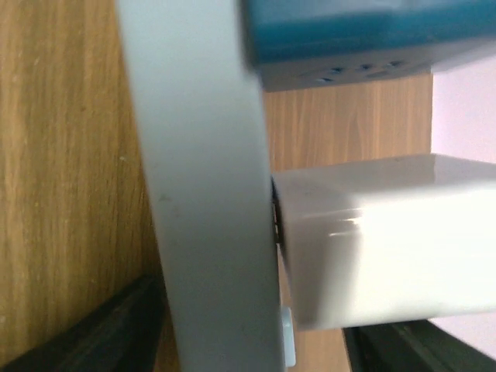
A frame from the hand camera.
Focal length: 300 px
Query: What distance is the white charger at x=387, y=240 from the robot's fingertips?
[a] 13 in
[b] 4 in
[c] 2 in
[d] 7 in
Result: [c] 2 in
